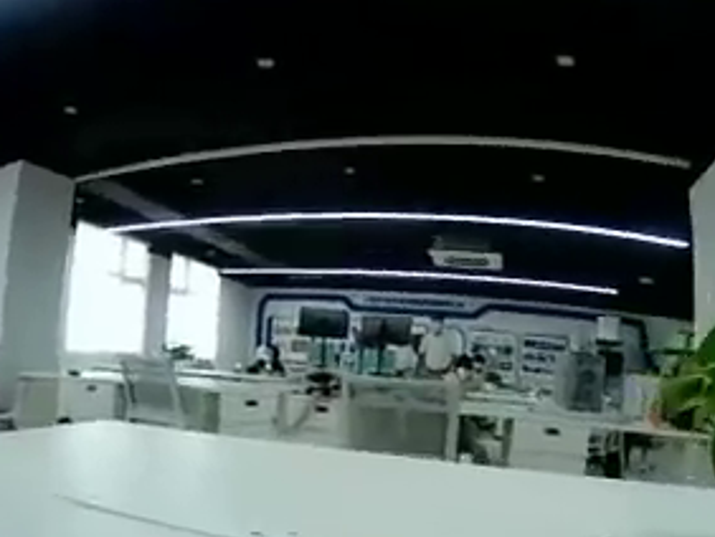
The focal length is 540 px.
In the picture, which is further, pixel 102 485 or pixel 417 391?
pixel 417 391

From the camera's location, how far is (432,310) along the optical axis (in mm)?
5669

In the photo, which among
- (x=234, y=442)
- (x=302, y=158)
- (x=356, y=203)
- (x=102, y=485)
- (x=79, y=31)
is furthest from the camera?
(x=356, y=203)

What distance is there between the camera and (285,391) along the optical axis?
9.146 feet

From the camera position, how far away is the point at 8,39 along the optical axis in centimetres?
241.3

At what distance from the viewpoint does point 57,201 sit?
431.7 cm

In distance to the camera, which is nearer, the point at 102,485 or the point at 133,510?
the point at 133,510

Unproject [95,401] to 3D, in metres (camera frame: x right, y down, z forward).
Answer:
(-1.730, 0.809, 3.142)

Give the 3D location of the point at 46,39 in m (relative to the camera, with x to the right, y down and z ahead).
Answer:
(-1.672, -1.455, 2.509)

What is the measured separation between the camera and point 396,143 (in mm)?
3942

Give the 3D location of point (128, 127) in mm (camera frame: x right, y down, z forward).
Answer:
(-1672, -1159, 3726)

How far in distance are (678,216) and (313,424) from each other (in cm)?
389.5

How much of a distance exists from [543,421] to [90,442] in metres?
2.188

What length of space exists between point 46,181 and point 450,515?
15.496 ft

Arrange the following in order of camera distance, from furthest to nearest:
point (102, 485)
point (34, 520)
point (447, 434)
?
point (447, 434)
point (102, 485)
point (34, 520)

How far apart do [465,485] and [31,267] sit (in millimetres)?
4381

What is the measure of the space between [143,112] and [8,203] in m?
1.489

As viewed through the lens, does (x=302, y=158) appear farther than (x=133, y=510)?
Yes

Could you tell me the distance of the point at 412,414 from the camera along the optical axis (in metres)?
1.957

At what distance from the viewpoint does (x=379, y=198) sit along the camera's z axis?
5162 mm

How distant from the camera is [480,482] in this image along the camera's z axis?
0.795 metres

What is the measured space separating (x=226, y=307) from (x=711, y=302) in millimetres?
4933

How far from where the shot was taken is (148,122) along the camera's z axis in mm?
3678
